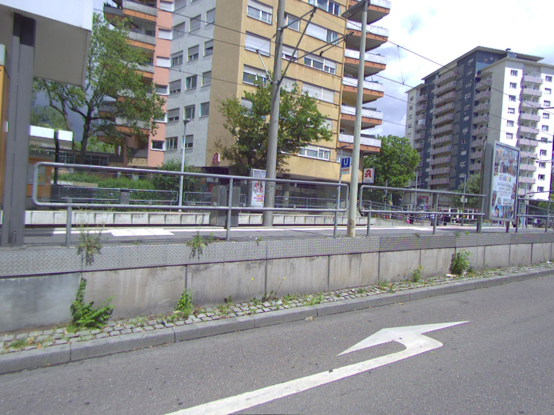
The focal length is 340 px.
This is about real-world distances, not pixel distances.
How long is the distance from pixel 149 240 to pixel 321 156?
1203 inches

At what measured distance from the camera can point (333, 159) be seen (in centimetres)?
3464

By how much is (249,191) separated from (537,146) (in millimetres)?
90465

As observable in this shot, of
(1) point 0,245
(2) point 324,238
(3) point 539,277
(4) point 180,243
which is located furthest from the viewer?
(3) point 539,277

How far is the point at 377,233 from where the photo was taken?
672cm

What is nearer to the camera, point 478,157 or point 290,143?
point 478,157

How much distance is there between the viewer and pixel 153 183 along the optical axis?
24.1 m

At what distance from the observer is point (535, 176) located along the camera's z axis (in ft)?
268

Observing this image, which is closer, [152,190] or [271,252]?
[271,252]

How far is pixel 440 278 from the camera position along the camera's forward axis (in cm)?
689

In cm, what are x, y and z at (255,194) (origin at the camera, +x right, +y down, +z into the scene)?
(-112, -67, 1745)

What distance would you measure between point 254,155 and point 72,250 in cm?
2294

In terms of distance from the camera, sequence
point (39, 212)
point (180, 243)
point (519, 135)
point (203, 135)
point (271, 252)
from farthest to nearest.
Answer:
1. point (519, 135)
2. point (203, 135)
3. point (39, 212)
4. point (271, 252)
5. point (180, 243)

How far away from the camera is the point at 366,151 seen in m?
37.0

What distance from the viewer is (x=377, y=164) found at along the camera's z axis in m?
41.8

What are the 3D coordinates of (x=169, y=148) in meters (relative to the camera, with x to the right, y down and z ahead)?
(-10.92, -5.69, 34.17)

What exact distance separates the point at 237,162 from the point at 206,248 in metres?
22.1

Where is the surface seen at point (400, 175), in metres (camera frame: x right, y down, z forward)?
(14.67, -3.63, 41.19)

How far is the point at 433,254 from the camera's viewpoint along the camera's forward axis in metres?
7.26

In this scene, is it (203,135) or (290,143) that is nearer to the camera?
(290,143)

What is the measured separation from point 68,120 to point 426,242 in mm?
34083

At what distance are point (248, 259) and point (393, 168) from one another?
40.8 meters

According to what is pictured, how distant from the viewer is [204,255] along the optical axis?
14.8ft
